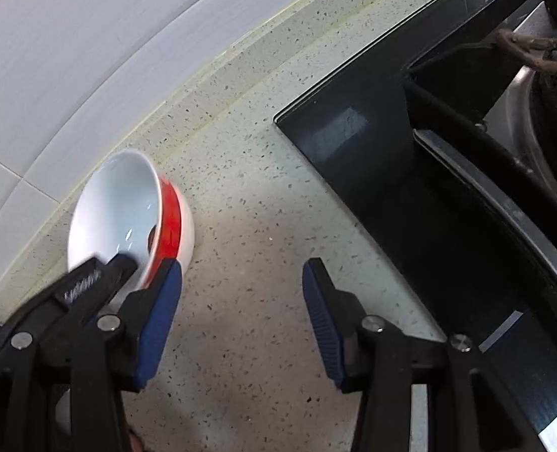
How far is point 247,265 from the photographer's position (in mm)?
190

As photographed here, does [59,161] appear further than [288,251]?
Yes

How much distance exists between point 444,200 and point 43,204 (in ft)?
1.076

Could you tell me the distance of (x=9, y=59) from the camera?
0.446 feet

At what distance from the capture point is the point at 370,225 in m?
0.163

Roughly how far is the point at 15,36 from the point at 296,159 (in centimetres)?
23.1

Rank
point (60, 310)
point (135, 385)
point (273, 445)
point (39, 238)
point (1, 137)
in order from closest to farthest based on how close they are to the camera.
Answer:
1. point (135, 385)
2. point (60, 310)
3. point (273, 445)
4. point (1, 137)
5. point (39, 238)

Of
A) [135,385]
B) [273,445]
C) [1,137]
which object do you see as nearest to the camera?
[135,385]

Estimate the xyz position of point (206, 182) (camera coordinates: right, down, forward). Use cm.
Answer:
(-5.5, -3.3, 23.0)

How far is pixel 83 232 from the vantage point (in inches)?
7.43

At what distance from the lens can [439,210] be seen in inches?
5.82

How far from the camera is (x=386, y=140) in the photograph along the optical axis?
0.178 meters

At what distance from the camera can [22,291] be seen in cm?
28.5

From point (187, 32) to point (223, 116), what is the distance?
0.080 meters

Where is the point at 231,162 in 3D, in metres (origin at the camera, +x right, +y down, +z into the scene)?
(-0.035, -0.048, 0.229)

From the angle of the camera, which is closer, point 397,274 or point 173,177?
point 397,274

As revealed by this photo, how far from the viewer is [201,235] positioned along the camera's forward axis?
212 millimetres

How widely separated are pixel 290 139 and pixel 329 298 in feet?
0.461

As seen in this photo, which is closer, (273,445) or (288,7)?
(273,445)

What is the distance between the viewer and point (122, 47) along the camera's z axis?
17.9 cm

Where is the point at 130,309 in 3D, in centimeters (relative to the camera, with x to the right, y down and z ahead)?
(-4.4, 2.6, 8.3)

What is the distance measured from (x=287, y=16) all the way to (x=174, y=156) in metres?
0.157

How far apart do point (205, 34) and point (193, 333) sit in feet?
0.722
